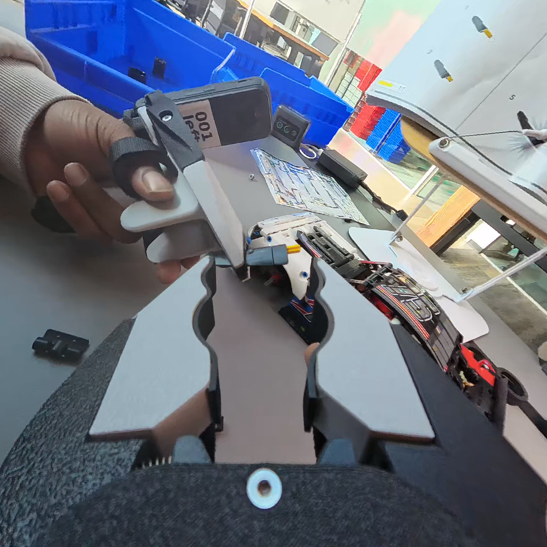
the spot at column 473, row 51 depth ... 34.3 cm.
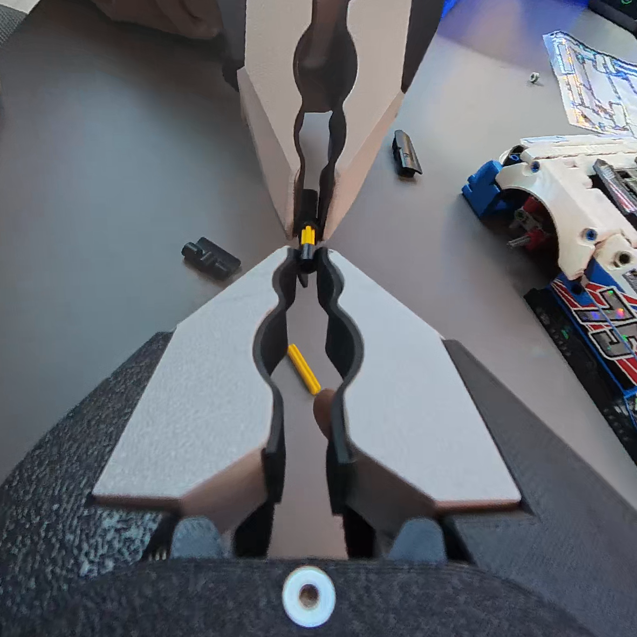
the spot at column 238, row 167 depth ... 24.3 cm.
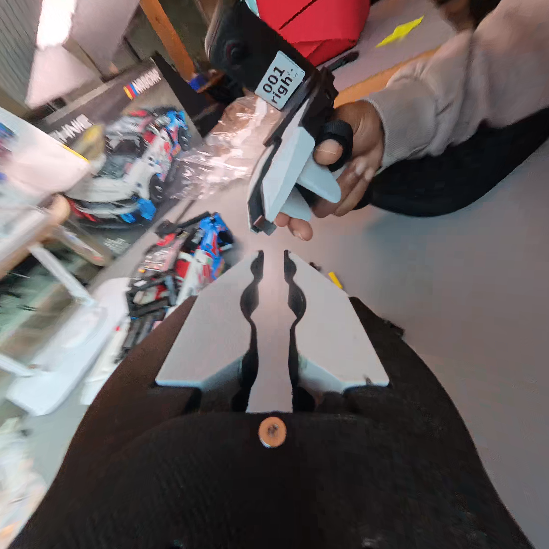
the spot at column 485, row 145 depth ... 23.0 cm.
